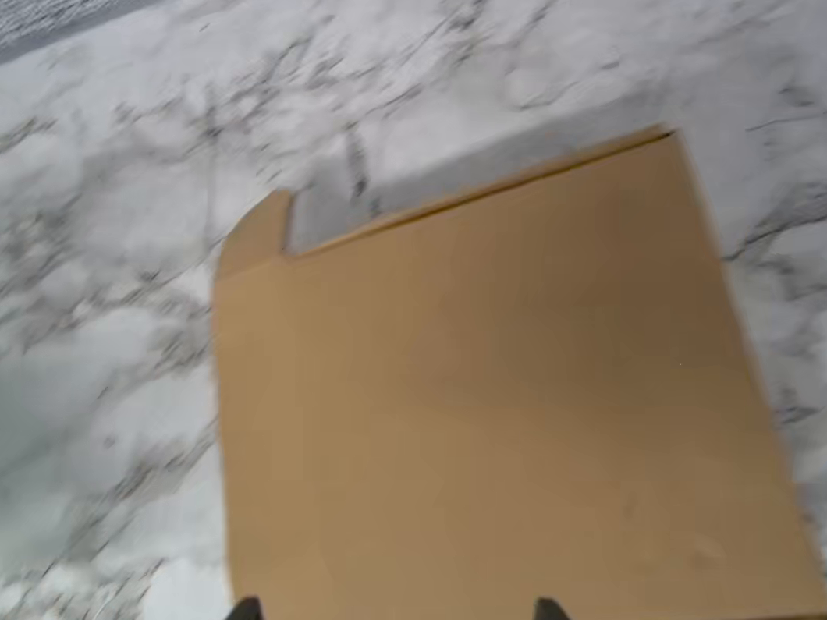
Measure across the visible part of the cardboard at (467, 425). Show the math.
Physical span ≈ 19.6 cm
Edges: (224, 466), (755, 378)
Apparent span = √((755 - 224)² + (466 - 378)²) = 538 px
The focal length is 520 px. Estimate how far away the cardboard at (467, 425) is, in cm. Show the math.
Depth = focal length · physical span / apparent span = 520 · 19.6 / 538 = 18.9 cm
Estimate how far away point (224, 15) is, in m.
0.345
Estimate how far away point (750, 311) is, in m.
0.209
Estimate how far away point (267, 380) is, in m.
0.218
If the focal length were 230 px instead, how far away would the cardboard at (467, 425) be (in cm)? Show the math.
Depth = focal length · physical span / apparent span = 230 · 19.6 / 538 = 8.4 cm
